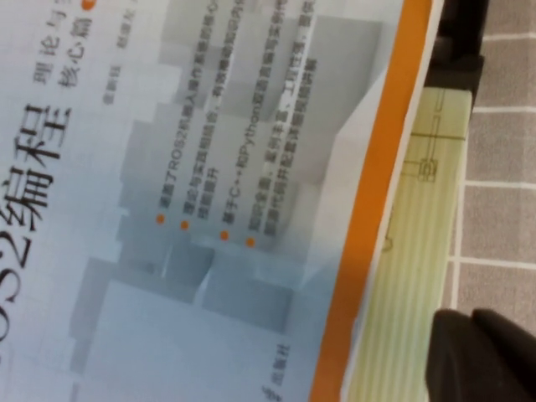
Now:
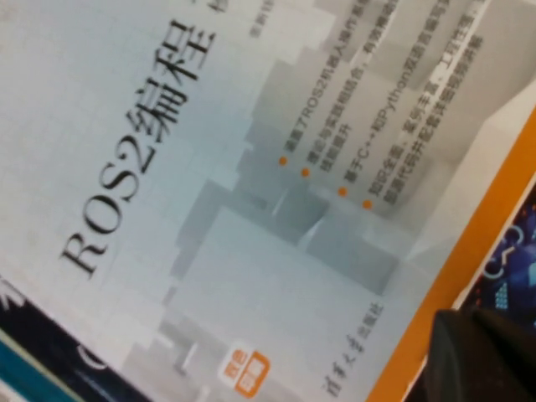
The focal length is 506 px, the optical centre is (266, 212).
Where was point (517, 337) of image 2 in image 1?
on the gripper
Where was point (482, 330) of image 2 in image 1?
on the gripper
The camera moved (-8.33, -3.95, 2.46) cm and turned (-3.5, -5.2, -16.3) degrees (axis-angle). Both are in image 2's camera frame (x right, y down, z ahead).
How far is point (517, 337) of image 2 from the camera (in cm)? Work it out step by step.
Match in image 1: it moves with the camera, so can't triangulate
Depth ≈ 9.9 cm
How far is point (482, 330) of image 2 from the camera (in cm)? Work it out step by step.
Match in image 1: it moves with the camera, so can't triangulate
Depth ≈ 10.2 cm
